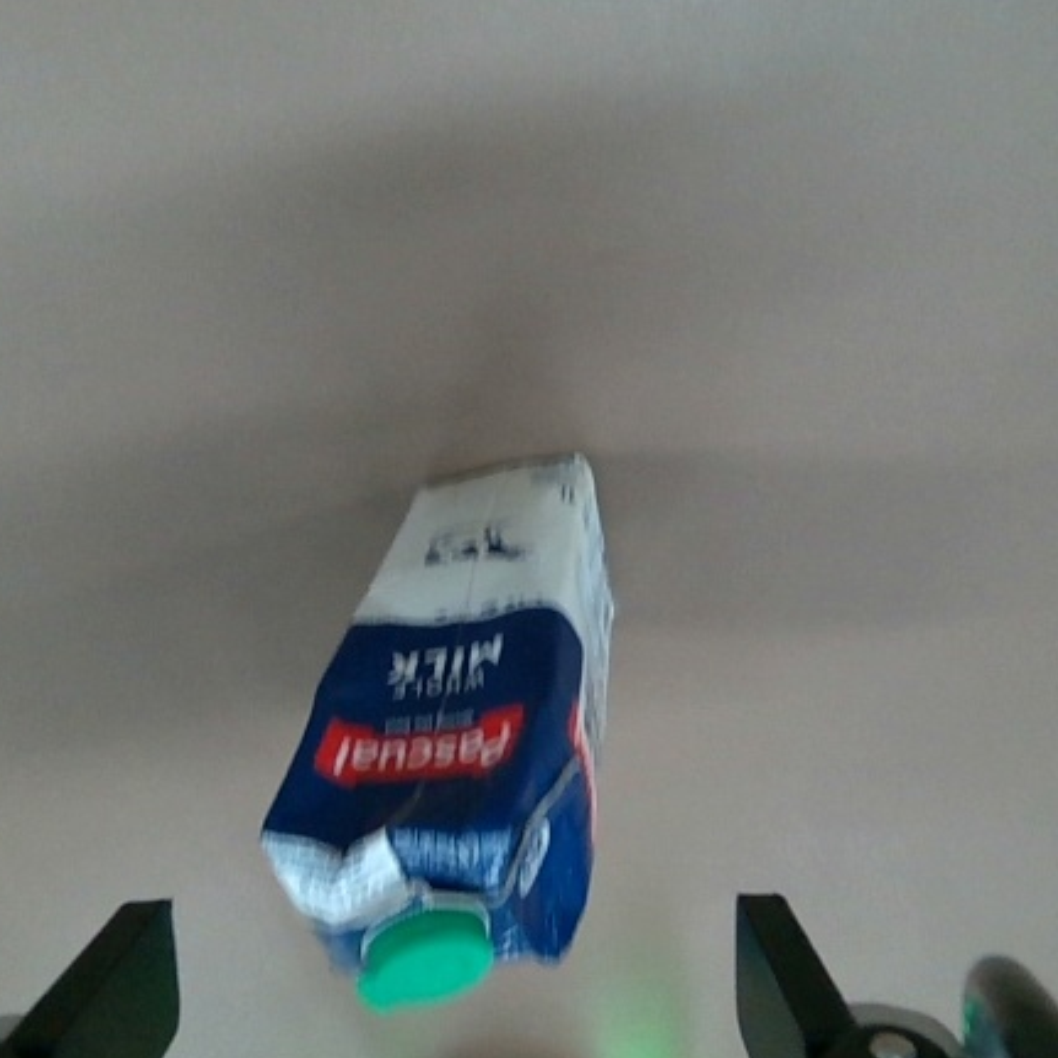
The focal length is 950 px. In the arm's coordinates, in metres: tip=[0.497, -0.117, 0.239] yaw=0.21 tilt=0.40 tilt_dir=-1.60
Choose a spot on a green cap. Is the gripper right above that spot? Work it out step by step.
Green cap: at (428, 956)
Going straight down, the gripper lands at: (543, 419)
Gap right in the image ≈ -0.015 m
Gap up in the image ≈ -0.066 m
Image right, in the arm's axes = (cos(yaw), sin(yaw)) = (cos(0.21), sin(0.21)) = (0.978, 0.208)
Image up, in the arm's axes = (-sin(yaw), cos(yaw)) = (-0.208, 0.978)
Move = gap right · image right + gap up · image up = -0.015 · (0.978, 0.208) + (-0.066) · (-0.208, 0.978) = (-0.001, -0.068) m
Target = tip + move = (0.497, -0.117) + (-0.001, -0.068) = (0.496, -0.185) m
Length of the move = √((-0.001)² + (-0.068)²) = 0.068 m
Lined up (within 0.02 m)? 0.068 ≥ 0.02, so no
